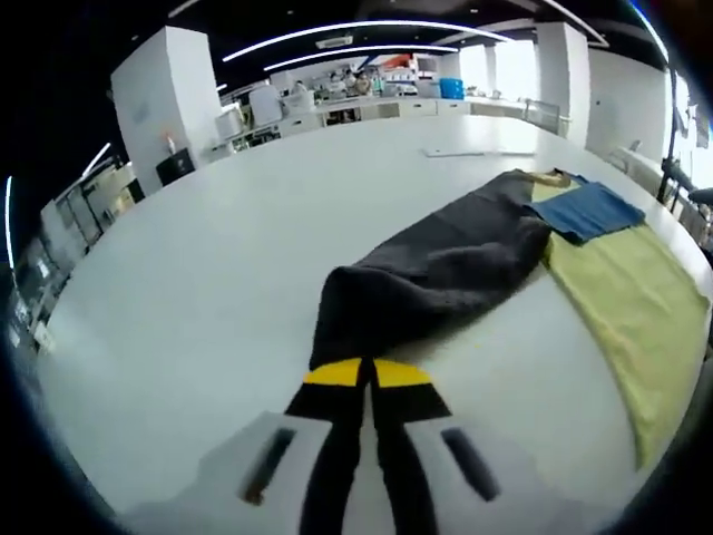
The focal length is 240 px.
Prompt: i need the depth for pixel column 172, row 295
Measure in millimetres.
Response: 220 millimetres.

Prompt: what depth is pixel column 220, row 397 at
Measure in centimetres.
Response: 13.0 centimetres.

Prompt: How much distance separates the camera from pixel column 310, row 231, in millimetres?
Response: 268 millimetres.

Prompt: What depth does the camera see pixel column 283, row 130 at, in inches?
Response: 69.7 inches.

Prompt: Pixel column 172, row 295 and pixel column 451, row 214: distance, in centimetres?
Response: 35.2 centimetres.

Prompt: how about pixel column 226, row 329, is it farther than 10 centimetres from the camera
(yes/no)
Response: Yes.

